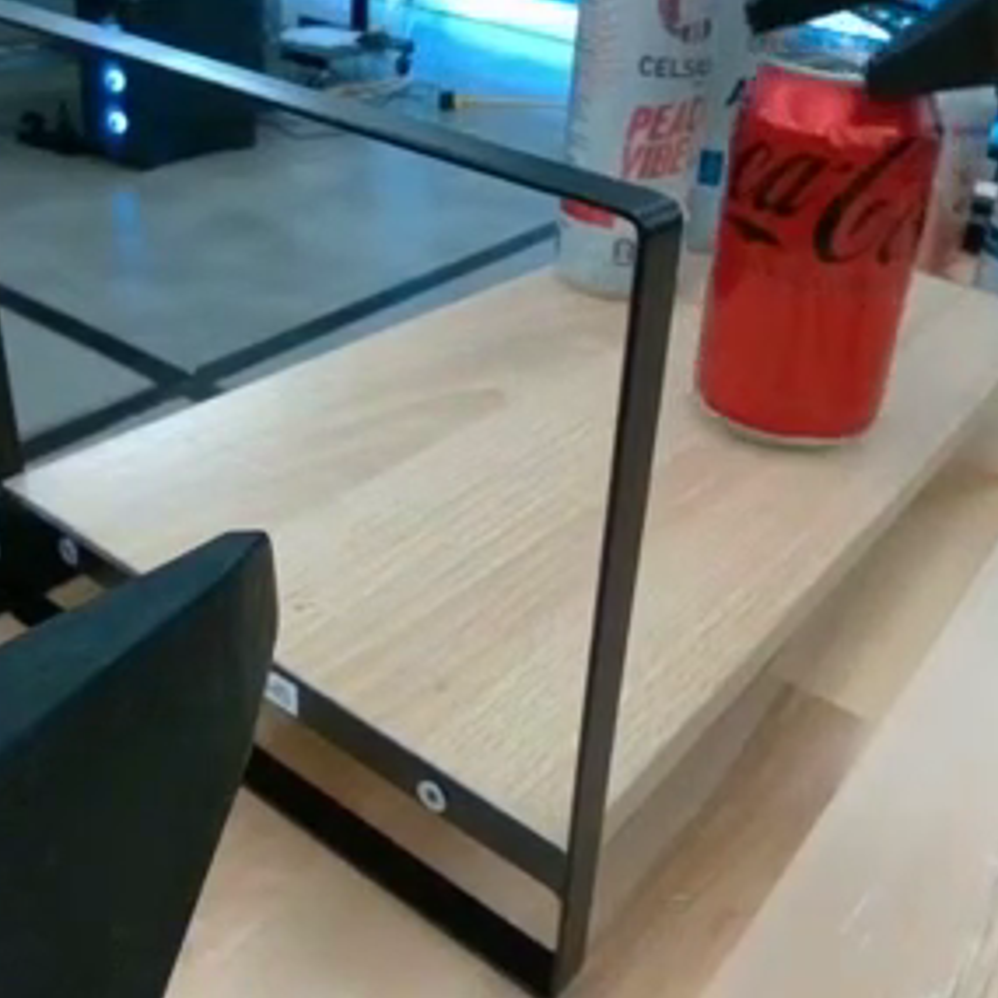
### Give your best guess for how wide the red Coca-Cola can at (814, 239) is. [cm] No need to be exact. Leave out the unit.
7

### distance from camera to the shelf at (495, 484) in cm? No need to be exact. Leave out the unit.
36

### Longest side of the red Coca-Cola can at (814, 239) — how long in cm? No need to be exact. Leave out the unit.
12

